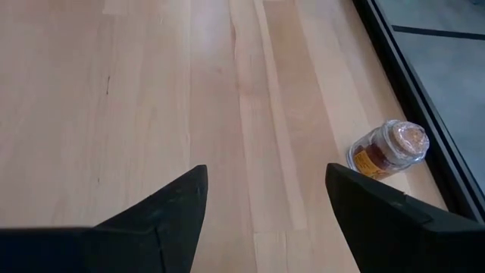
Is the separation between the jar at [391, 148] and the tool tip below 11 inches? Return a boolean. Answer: True
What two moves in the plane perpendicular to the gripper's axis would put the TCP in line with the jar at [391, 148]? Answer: 4.3 inches right, 0.9 inches down
